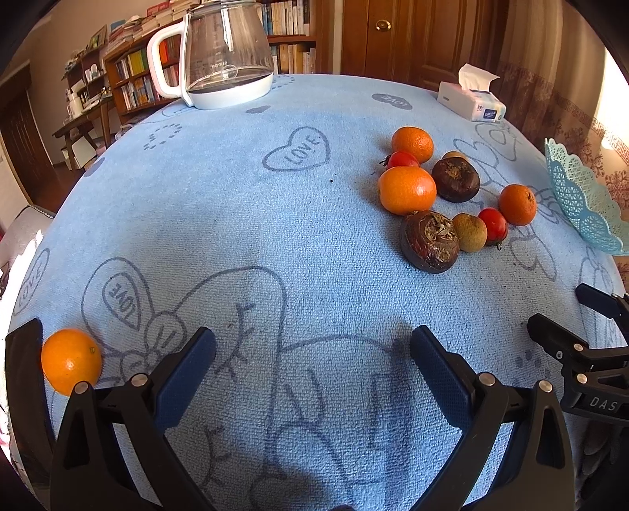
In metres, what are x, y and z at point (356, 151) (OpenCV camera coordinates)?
(0.041, -0.100, 0.207)

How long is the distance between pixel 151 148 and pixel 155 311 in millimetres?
211

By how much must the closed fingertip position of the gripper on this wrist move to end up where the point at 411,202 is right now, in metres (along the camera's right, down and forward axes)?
(0.063, -0.070, 0.011)

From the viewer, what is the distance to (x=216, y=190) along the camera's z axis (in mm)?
172

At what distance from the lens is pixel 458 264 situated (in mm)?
137

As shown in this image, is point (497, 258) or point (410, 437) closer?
point (410, 437)

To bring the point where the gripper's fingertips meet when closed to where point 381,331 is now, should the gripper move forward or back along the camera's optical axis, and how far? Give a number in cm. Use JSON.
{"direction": "back", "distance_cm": 1.9}

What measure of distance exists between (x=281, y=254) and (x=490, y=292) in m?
0.135

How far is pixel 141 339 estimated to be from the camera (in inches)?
4.02

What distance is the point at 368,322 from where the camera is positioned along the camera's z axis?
0.115 meters

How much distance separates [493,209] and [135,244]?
26.2 cm

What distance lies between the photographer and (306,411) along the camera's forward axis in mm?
88

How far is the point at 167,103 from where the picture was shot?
1161 mm

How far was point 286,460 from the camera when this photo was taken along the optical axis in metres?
0.074

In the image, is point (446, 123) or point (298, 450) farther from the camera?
point (446, 123)

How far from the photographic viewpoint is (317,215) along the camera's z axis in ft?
0.517

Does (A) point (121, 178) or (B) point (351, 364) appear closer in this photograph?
(B) point (351, 364)

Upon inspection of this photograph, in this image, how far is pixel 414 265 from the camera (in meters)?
0.132

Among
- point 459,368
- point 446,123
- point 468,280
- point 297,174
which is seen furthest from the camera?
point 446,123

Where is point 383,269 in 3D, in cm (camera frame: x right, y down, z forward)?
(4.1, 0.6, 13.4)

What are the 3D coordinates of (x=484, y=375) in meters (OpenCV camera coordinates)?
(0.060, 0.040, 0.061)

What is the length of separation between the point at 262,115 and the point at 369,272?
235mm

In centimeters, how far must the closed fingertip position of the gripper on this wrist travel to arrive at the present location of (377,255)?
5.4

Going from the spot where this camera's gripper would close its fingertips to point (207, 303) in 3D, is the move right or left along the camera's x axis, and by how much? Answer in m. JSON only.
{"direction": "left", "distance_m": 0.056}

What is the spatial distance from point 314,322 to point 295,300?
15 millimetres

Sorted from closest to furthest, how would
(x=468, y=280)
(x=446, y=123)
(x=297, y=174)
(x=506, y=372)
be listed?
(x=506, y=372), (x=468, y=280), (x=297, y=174), (x=446, y=123)

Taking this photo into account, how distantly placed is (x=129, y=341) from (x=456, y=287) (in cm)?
19.1
